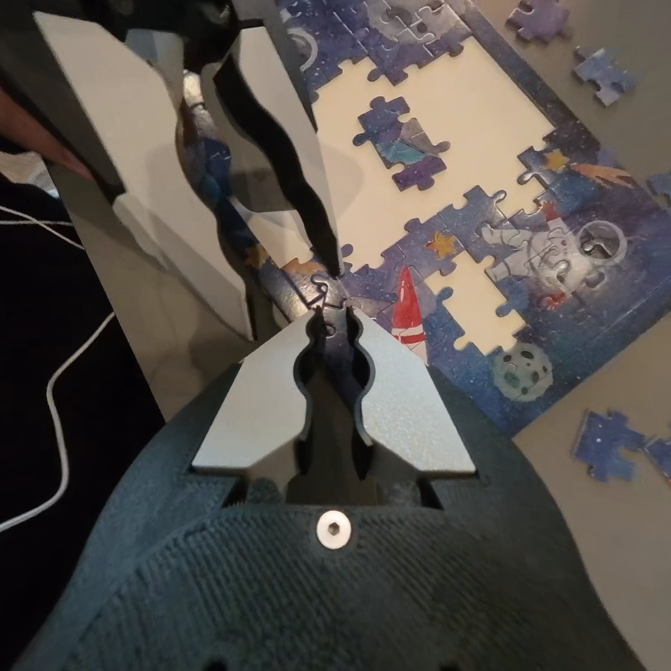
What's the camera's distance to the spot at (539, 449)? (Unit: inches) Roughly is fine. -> 6
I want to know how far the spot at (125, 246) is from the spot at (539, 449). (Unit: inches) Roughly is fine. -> 10
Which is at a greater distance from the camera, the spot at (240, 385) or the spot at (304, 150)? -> spot at (304, 150)
